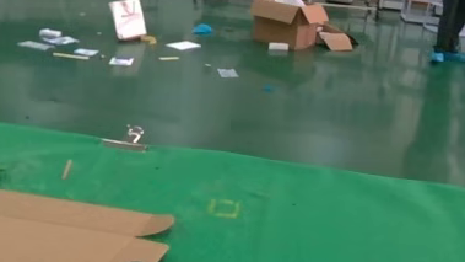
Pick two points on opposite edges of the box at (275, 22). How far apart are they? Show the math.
True size ≈ 57.3 cm
Endpoints: (254, 20), (316, 28)
Apparent size = √((316 − 254)² + (28 − 20)²) = 63 px
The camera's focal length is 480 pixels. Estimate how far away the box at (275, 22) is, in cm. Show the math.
Depth = focal length × true size ÷ apparent size = 480 × 57.3 ÷ 63 = 436.6 cm
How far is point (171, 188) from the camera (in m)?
0.67
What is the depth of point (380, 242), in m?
0.60
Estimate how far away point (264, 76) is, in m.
3.69
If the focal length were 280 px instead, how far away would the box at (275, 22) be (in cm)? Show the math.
Depth = focal length × true size ÷ apparent size = 280 × 57.3 ÷ 63 = 254.7 cm
